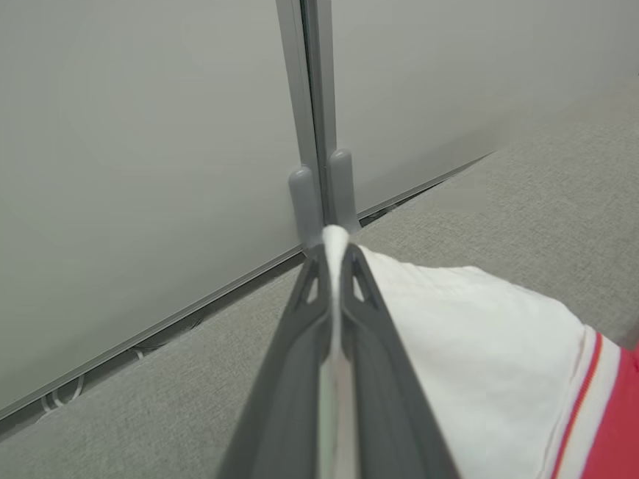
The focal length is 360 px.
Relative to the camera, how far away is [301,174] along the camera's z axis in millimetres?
499

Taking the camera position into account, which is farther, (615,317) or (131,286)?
(131,286)

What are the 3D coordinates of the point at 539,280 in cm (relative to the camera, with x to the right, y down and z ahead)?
(14.6, 2.7, 22.8)

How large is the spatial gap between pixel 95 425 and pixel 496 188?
333mm

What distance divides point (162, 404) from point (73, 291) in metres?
0.331

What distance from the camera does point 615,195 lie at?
0.917ft

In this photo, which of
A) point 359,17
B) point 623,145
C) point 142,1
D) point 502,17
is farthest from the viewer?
point 502,17

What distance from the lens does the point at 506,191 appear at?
11.90 inches

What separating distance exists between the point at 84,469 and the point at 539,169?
0.394m

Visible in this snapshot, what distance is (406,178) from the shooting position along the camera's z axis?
62.5cm

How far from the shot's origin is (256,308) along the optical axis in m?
0.249

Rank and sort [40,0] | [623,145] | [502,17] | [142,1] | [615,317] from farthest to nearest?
[502,17]
[623,145]
[142,1]
[40,0]
[615,317]

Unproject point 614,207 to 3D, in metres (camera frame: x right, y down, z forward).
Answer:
(0.237, -0.025, 0.268)

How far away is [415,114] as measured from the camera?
535 millimetres

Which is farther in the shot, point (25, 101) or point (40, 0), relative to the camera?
point (25, 101)

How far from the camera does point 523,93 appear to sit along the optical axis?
0.612 metres

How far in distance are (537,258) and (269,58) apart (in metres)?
0.322

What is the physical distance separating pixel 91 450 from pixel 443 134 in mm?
591

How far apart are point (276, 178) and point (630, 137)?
0.409 meters

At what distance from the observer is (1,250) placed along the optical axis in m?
0.386

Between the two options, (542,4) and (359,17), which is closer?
(359,17)

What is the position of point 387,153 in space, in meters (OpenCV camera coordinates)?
(0.108, -0.136, 0.560)

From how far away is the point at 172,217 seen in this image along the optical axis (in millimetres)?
455
